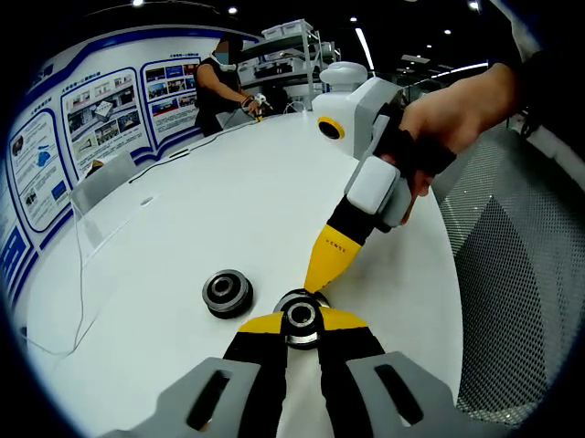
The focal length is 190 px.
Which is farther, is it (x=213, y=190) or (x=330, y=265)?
(x=213, y=190)

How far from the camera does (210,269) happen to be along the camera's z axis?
0.190m

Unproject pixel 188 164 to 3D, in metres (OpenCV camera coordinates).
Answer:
(-0.381, -0.206, 0.572)

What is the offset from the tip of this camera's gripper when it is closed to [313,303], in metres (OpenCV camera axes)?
(0.007, -0.002, 0.013)

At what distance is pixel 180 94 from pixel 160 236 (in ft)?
8.140

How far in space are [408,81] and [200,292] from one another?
7486 millimetres

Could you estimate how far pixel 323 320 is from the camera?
0.314 ft

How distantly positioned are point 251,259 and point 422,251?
0.599ft

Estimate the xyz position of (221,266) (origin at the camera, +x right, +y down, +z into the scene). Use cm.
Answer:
(-8.2, 4.6, 19.2)

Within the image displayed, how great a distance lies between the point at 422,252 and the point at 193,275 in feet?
0.815

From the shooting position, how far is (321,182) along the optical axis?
31.6 centimetres

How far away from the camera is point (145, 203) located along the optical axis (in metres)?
0.377

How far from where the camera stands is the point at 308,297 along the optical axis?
0.133 metres

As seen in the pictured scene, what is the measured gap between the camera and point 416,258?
16.8 cm

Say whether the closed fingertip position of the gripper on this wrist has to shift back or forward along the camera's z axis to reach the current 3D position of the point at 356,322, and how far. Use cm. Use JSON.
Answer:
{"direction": "back", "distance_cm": 3.0}

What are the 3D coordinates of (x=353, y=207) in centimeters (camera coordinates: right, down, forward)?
(3.5, -1.1, 12.1)

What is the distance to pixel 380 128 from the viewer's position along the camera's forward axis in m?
0.108

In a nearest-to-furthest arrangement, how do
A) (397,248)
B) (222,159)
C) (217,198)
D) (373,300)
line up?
(373,300), (397,248), (217,198), (222,159)

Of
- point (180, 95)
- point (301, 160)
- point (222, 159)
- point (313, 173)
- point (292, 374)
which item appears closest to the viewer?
point (292, 374)

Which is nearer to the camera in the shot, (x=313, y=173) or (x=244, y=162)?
(x=313, y=173)

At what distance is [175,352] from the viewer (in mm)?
113

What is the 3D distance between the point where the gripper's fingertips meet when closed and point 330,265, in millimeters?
38

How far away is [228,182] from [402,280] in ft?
1.155

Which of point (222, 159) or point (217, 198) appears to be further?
point (222, 159)

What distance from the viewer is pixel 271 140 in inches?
25.10

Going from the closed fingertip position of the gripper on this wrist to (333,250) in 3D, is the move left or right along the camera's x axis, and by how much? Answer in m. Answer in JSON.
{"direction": "right", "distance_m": 0.020}

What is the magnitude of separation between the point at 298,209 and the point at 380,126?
0.168 metres
